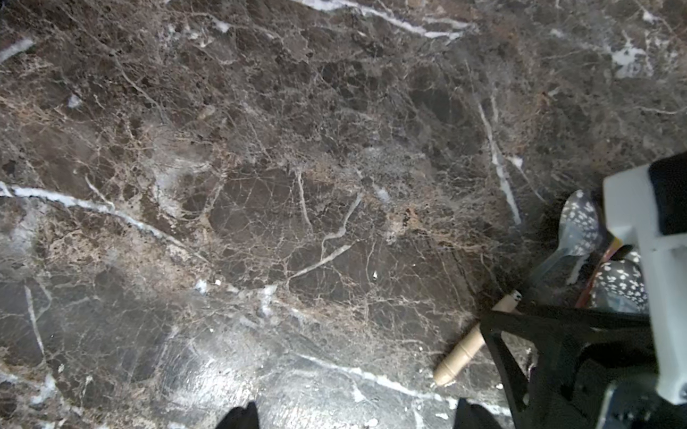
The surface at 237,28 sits 24.5 cm from the camera.
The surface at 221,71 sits 24.3 cm from the camera.
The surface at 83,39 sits 23.8 cm from the camera.
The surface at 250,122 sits 24.3 cm from the camera.
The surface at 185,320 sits 23.7 cm from the camera.
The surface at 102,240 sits 23.5 cm from the camera.
